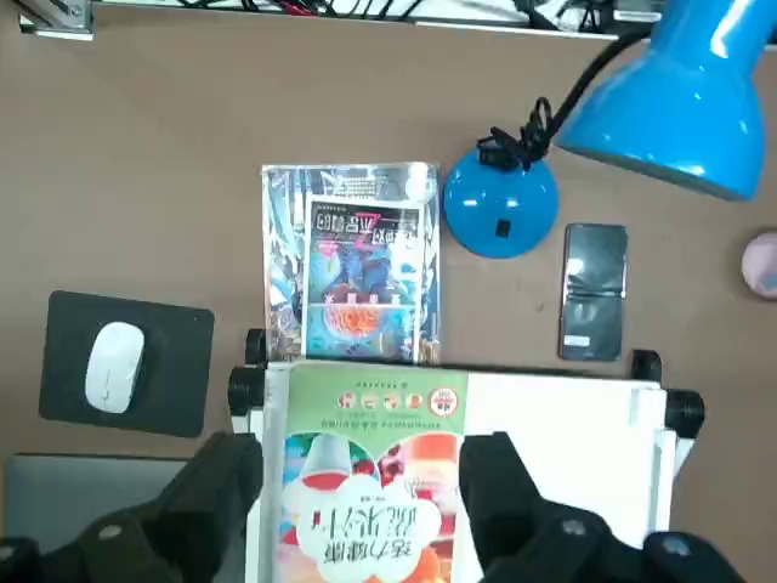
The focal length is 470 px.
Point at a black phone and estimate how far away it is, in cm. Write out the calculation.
Location: (595, 292)
Edge pixels: (589, 361), (598, 223)
Size in pixels = √((598 - 589)² + (361 - 223)²) = 138 px
True size ≈ 17.0 cm
Distance from the camera = focal length · true size / size in pixels = 470 · 17.0 / 138 = 57.9 cm
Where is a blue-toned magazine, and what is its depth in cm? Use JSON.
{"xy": [350, 261], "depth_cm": 54.9}
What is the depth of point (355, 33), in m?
0.567
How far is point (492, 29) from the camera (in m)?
0.567
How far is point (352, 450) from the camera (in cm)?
43.1
